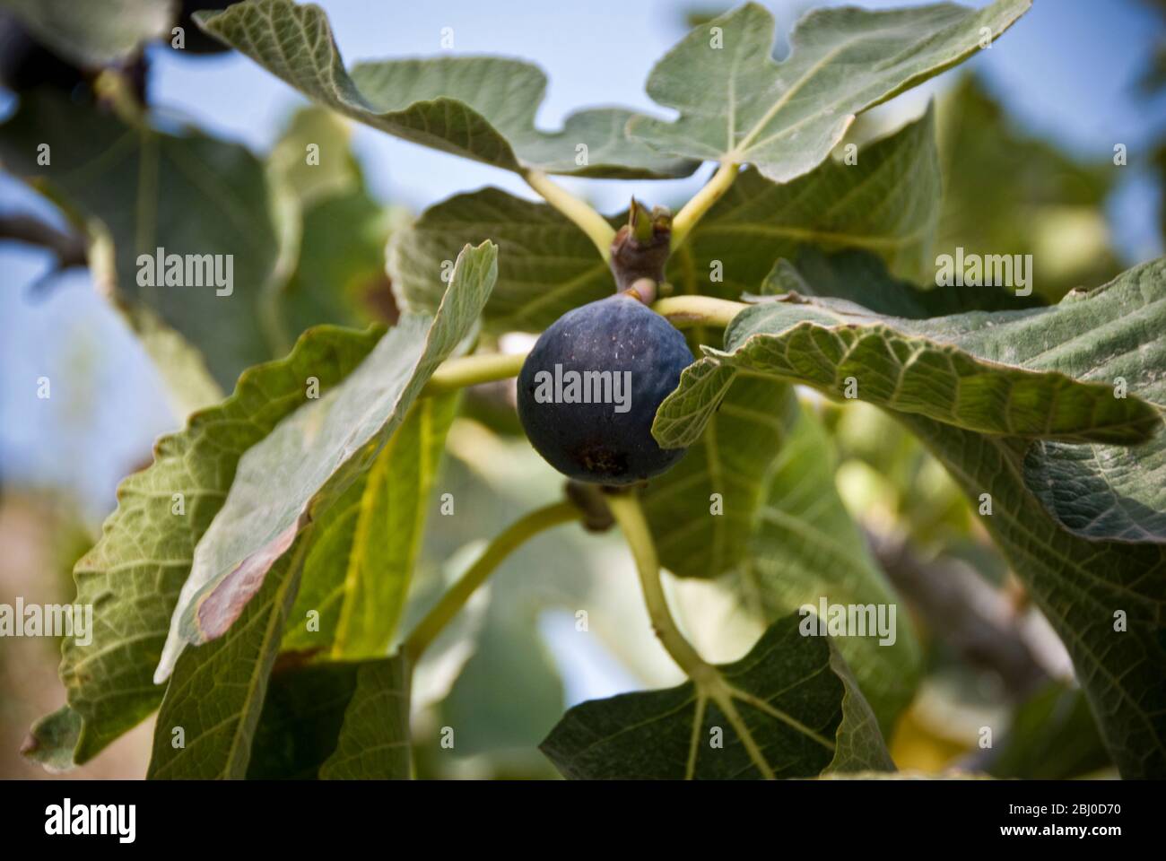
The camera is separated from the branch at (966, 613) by 66.8cm.
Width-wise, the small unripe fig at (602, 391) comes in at 3.9cm.
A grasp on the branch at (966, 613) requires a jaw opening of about 2.9cm.
